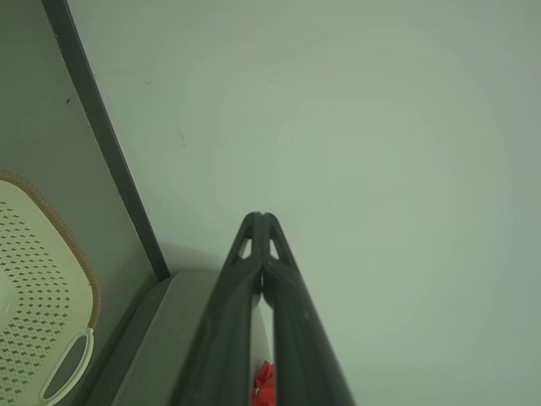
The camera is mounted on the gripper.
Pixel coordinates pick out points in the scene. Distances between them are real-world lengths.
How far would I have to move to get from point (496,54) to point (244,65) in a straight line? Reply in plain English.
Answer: The vector from point (496,54) to point (244,65) has a length of 17.1 inches.
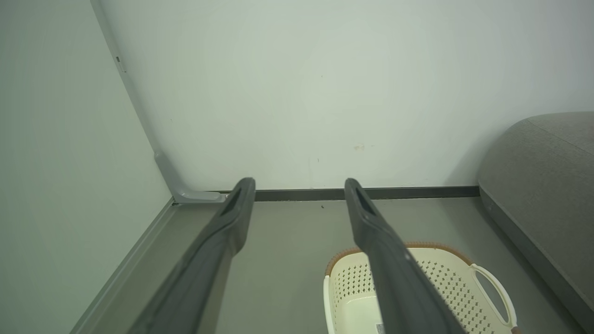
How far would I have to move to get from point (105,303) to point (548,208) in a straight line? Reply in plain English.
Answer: The vector from point (105,303) to point (548,208) has a length of 40.7 inches.
